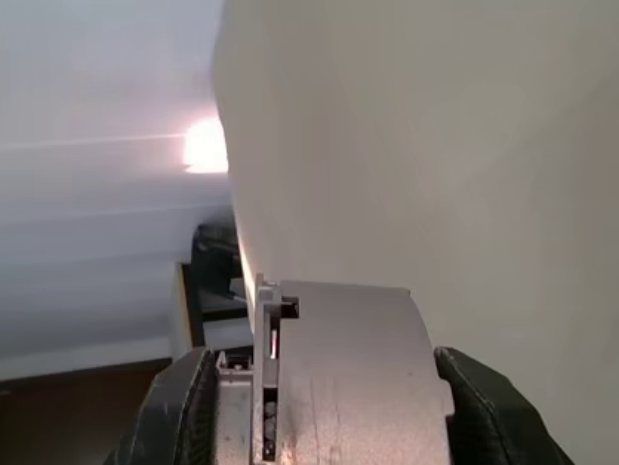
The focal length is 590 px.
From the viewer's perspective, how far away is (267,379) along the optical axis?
8.5 cm

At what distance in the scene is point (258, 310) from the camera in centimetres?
9.6

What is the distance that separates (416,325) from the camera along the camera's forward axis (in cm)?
9.6

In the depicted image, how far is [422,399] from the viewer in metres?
0.08

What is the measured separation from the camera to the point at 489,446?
75 millimetres

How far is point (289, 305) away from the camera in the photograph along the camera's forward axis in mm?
98

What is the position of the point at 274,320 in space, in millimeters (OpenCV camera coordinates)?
(-6, 15, 96)

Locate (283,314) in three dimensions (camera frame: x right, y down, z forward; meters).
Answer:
(-0.004, 0.014, 0.097)

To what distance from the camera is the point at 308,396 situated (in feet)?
0.26

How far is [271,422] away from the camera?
0.267ft

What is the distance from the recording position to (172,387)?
7.7 cm

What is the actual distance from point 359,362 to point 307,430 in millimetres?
15

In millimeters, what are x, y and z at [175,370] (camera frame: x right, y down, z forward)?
(-19, 20, 82)
